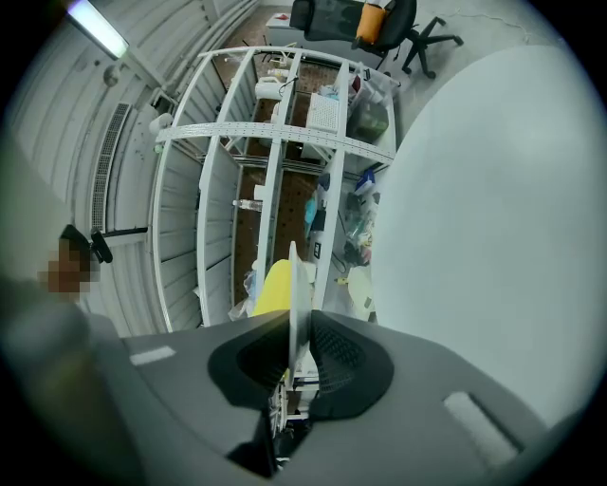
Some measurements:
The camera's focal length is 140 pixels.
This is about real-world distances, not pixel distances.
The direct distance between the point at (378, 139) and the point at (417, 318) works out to 1349mm.
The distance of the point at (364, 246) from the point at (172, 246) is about 1620mm.
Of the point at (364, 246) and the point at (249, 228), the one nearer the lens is the point at (364, 246).
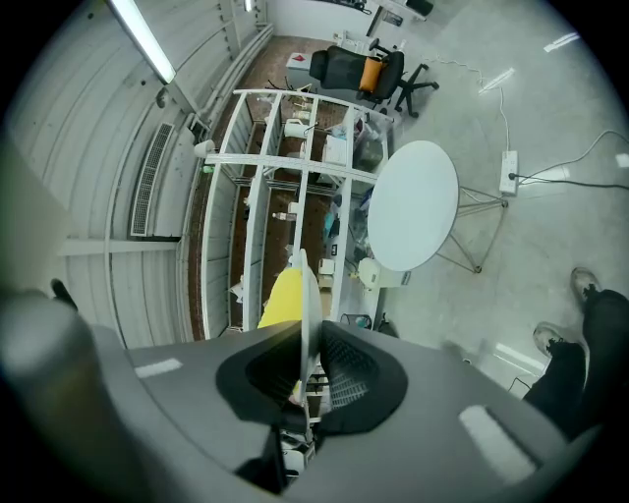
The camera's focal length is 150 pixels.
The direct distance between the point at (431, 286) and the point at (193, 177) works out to 2870mm.
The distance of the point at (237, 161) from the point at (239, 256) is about 1140mm.
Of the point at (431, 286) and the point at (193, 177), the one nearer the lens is the point at (431, 286).
